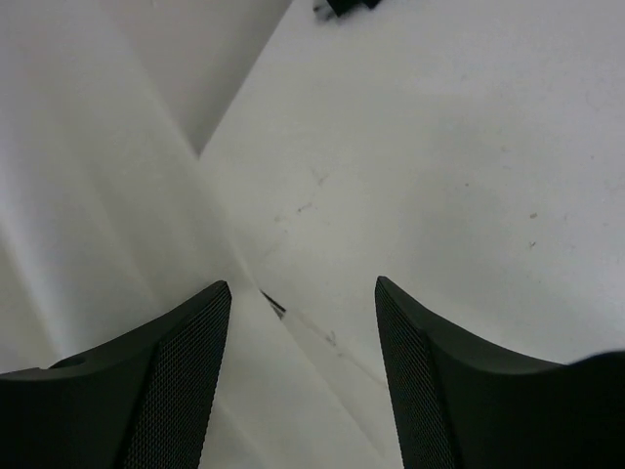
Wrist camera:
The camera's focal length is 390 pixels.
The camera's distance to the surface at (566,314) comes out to 307mm.
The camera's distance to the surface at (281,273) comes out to 485mm.
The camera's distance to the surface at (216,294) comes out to 131mm.
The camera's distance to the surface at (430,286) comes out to 376mm.
